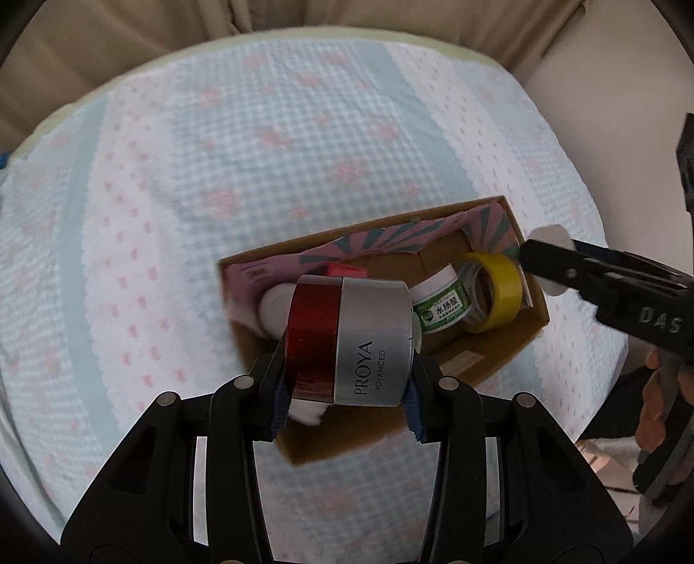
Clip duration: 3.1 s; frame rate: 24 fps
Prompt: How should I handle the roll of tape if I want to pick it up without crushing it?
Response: Grip it lightly by its rim so the ring keeps its shape.

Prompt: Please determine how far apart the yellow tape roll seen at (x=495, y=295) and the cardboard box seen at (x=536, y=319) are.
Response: Around 8.5 cm, point to point.

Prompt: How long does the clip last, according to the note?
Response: 3.1 s

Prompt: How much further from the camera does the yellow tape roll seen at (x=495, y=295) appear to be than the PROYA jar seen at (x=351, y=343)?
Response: 15.8 cm, approximately.

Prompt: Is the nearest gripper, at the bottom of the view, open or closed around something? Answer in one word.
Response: Closed

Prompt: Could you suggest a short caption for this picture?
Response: Sorting small items above a patterned cloth

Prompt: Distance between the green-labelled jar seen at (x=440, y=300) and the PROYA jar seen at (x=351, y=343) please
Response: Somewhere around 19.5 cm.

